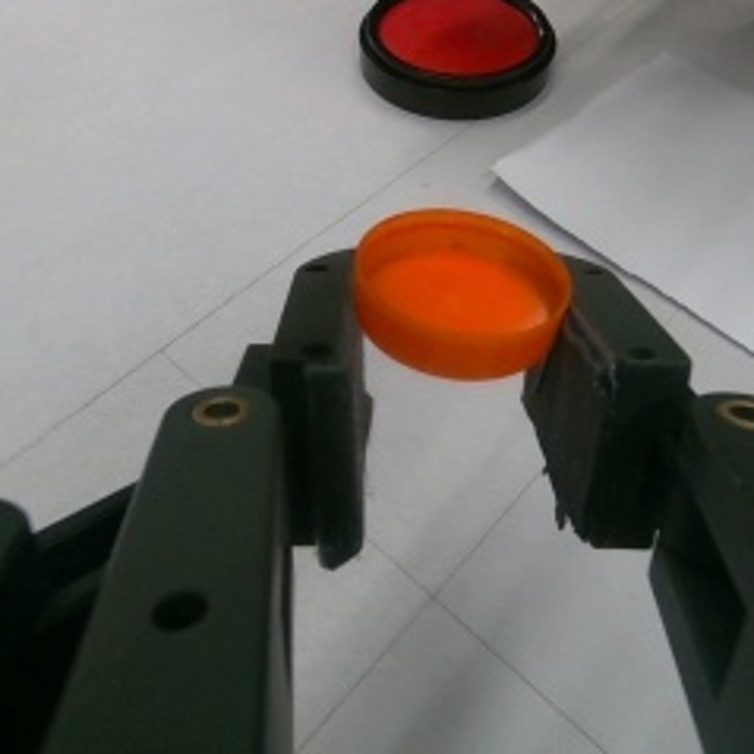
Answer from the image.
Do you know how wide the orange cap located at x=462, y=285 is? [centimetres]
roughly 3.2cm

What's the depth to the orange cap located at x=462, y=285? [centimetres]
roughly 10.4cm

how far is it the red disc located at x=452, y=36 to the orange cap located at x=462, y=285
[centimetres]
roughly 17.1cm

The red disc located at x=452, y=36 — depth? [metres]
roughly 0.239m

